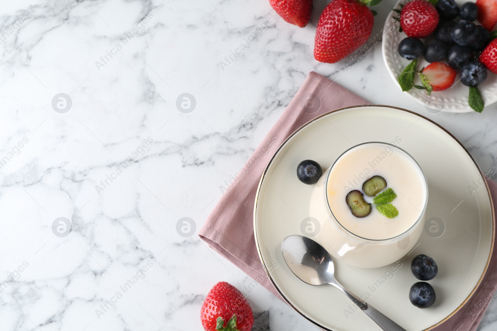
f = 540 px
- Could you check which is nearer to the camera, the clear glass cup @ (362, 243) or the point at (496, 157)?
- The clear glass cup @ (362, 243)
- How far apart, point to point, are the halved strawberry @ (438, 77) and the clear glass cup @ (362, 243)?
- 166 millimeters
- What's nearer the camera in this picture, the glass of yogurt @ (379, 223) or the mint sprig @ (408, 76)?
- The glass of yogurt
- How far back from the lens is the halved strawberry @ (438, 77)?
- 449 millimeters
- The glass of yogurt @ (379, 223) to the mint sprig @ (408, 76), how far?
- 146 millimeters
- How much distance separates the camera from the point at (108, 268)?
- 490 millimeters
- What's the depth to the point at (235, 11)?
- 505 millimeters
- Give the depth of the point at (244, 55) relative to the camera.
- 501 millimeters
